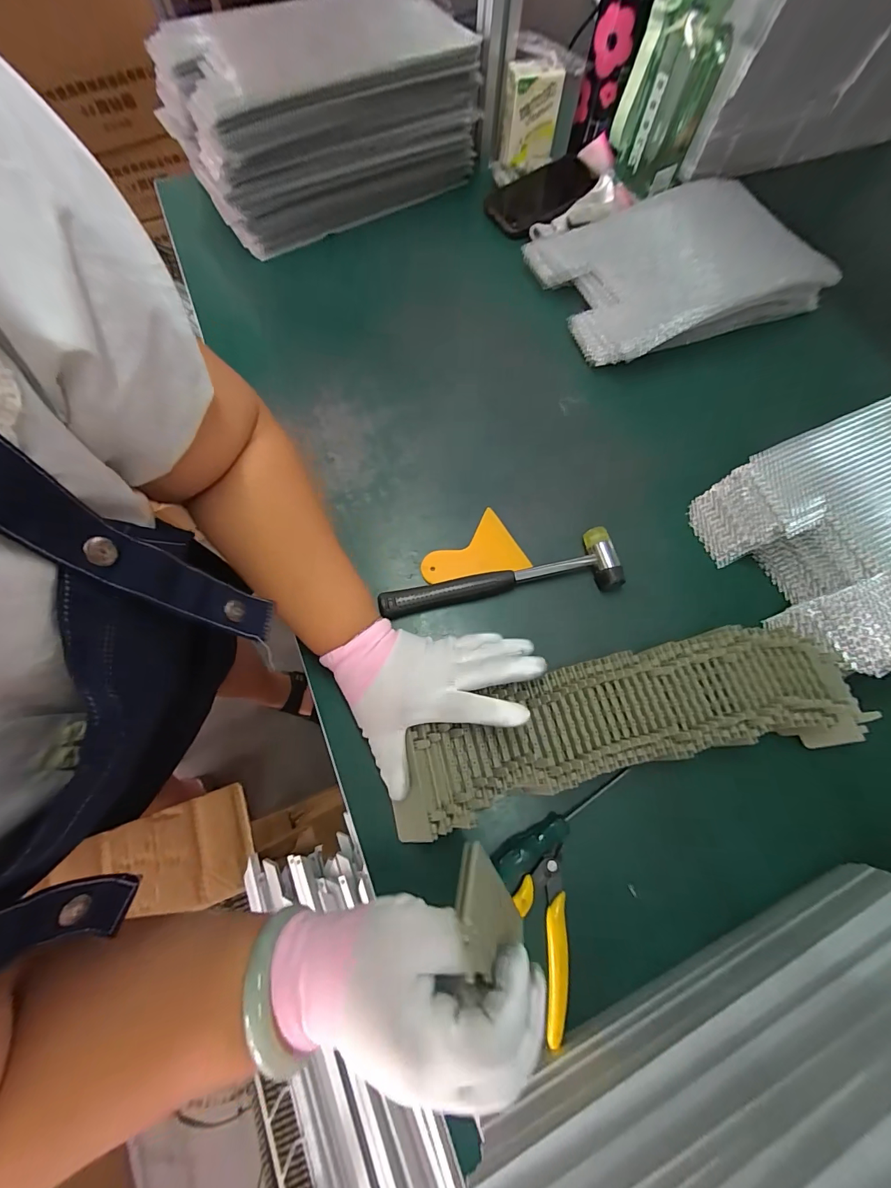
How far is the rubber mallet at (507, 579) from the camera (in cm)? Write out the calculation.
Endpoints: (383, 616), (614, 546)
True size ≈ 23.4 cm
Size in pixels = √((614 - 383)² + (616 - 546)²) = 241 px
Focal length ≈ 410 px
Distance from the camera = focal length × true size / size in pixels = 410 × 23.4 / 241 = 39.8 cm
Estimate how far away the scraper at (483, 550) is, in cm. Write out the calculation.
Endpoints: (427, 583), (504, 525)
True size ≈ 9.8 cm
Size in pixels = √((504 - 427)² + (583 - 525)²) = 96 px
Distance from the camera = focal length × true size / size in pixels = 410 × 9.8 / 96 = 41.9 cm
